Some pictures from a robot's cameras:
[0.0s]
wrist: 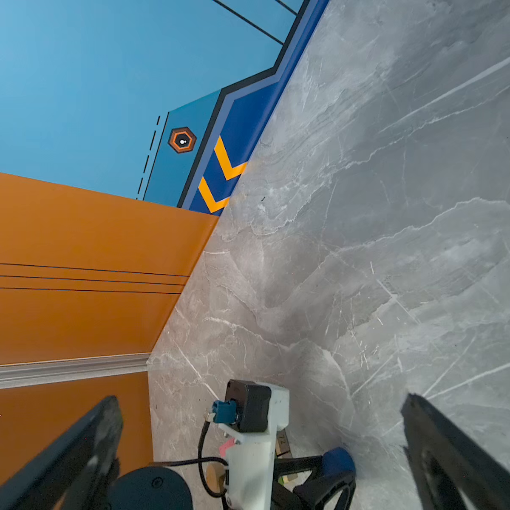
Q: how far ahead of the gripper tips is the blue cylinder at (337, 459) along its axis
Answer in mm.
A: Approximately 98 mm.
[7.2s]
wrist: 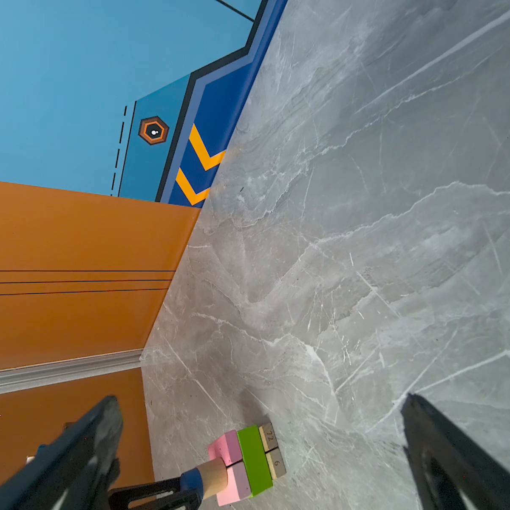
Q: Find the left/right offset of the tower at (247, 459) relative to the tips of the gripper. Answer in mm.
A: 14 mm left or so.
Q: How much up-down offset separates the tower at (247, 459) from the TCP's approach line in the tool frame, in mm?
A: Approximately 260 mm down.
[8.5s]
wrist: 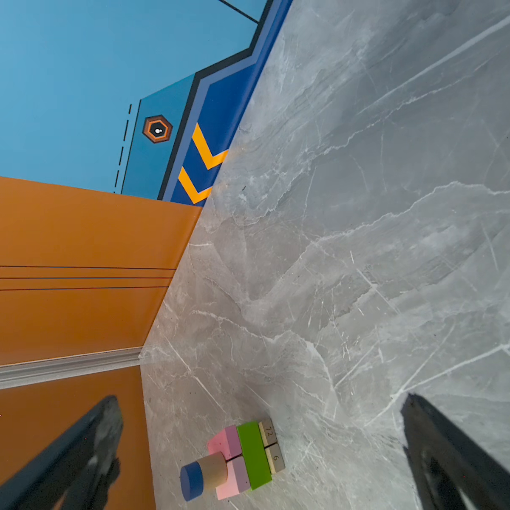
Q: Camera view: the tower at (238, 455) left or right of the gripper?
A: Should be left.
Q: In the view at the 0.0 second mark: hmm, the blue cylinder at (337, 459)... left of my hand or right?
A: Right, that's it.
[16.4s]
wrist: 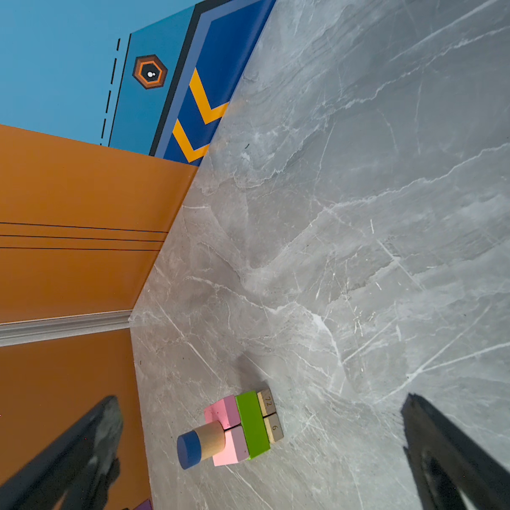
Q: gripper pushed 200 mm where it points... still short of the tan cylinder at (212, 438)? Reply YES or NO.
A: NO
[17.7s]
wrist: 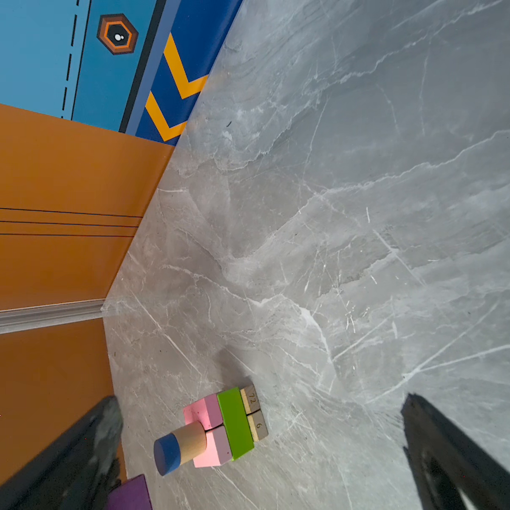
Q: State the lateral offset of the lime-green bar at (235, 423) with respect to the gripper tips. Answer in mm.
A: It's 26 mm left.
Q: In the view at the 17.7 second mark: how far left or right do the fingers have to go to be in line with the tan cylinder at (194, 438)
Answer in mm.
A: For the tan cylinder at (194, 438): 68 mm left.
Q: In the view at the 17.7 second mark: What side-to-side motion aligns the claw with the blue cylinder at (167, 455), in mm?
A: It's 88 mm left.
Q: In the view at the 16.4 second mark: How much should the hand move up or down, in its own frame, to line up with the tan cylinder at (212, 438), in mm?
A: Approximately 227 mm down.
